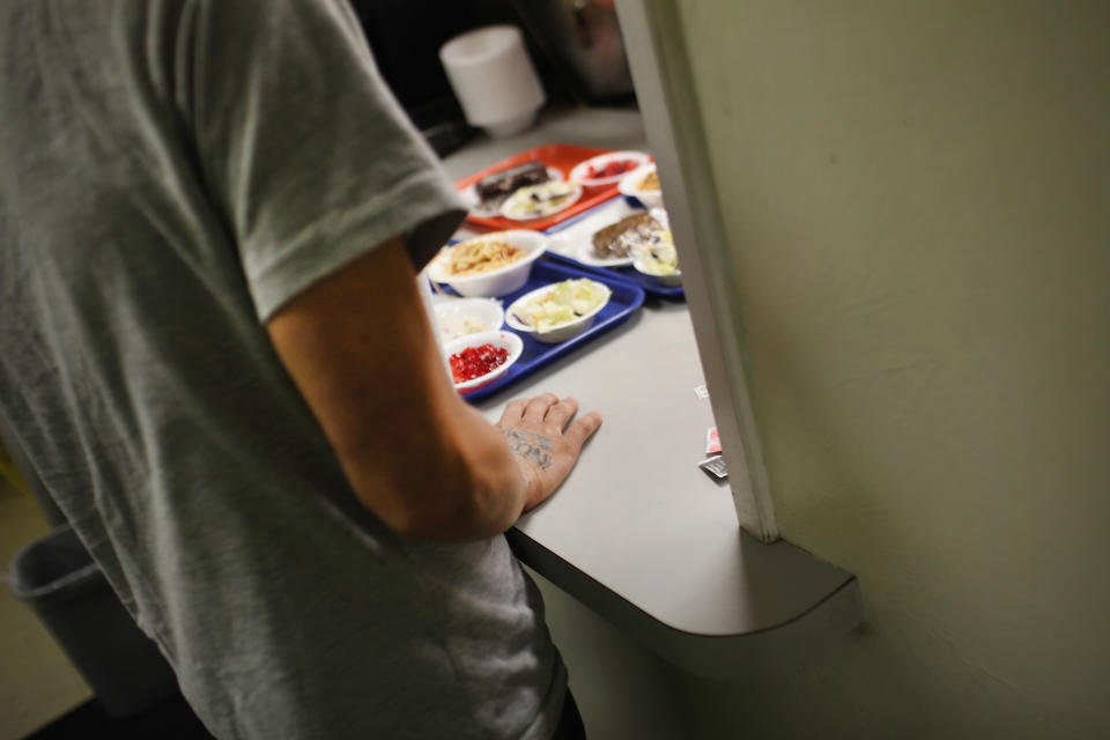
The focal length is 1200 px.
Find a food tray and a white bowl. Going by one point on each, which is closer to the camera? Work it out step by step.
Food tray: at (553, 353), depth ≈ 133.9 cm
White bowl: at (493, 276), depth ≈ 150.2 cm
Compare the depths: 133.9 < 150.2
Closer to the camera: food tray
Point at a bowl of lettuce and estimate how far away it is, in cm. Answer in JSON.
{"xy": [557, 309], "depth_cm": 139.0}
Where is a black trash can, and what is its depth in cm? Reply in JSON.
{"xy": [91, 624], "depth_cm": 176.5}
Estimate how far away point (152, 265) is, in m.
0.858
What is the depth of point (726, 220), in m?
0.942
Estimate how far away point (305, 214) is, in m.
0.824
